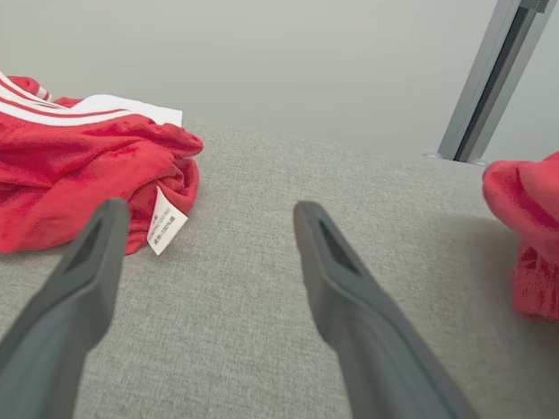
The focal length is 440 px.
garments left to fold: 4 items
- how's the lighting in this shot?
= the lighting is fairly soft and even, with only gentle shadows.
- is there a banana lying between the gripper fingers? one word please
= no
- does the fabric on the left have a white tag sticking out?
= yes, a white tag is showing
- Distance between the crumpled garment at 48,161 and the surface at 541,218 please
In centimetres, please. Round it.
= 26
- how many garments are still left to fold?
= there are 4 items left to fold.
